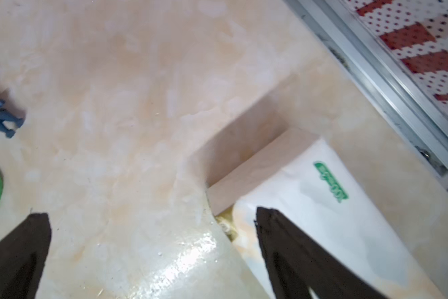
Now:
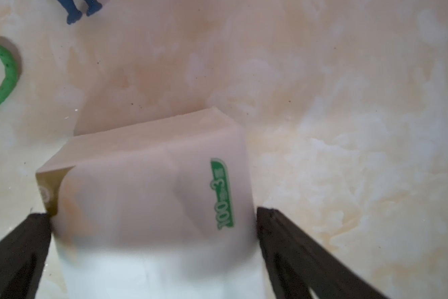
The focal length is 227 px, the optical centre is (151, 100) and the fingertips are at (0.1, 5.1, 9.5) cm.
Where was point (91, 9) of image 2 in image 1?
[18, 124]
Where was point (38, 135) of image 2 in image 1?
[26, 206]
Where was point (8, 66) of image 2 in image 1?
out of view
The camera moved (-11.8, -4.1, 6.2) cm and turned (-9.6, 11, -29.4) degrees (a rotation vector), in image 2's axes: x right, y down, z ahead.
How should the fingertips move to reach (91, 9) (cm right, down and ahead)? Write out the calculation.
Match in image 1: (18, 124)
Lens distortion: small
Corrected for the turn = (18, 124) rotated by (9.6, -11, 29.4) degrees = (-34, -5)
Parallax in x = -34 - 91 = -125 px
Pixels from centre = -34 - 151 = -185 px
Depth = (focal length × move right - pixels from centre × move ahead) / parallax = (227 × (-11.8) - (-185) × 6.2) / (-125) = (-2678.6 - (-1147)) / (-125) = -1531.6 / (-125) = 12.3 cm
Right of the camera ≈ -3.3 cm
Down from the camera ≈ -4.6 cm
From the fingertips = (right, down, depth) - fingertips = (-3.3, -4.6, 12.3) - (0.1, 5.1, 9.5) = (-3.4, -9.7, 2.8) cm
Between the fingers? no
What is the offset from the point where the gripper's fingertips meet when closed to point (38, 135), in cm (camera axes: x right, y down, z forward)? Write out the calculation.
Match in image 1: (26, 206)
Lens distortion: small
Corrected for the turn = (26, 206) rotated by (9.6, -11, 29.4) degrees = (-63, 84)
Parallax in x = -63 - 38 = -101 px
Pixels from centre = -63 - 151 = -214 px
Depth = (focal length × move right - pixels from centre × move ahead) / parallax = (227 × (-11.8) - (-214) × 6.2) / (-101) = (-2678.6 - (-1326.8)) / (-101) = -1351.8 / (-101) = 13.4 cm
Right of the camera ≈ -6.7 cm
Down from the camera ≈ 1.9 cm
From the fingertips = (right, down, depth) - fingertips = (-6.7, 1.9, 13.4) - (0.1, 5.1, 9.5) = (-6.8, -3.2, 3.9) cm
Between the fingers? no
